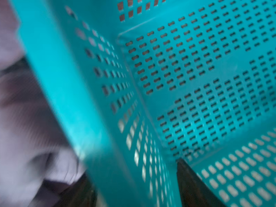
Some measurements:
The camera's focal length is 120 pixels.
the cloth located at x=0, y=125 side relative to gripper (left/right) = Left
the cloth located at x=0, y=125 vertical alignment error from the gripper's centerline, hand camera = 1.9 in up
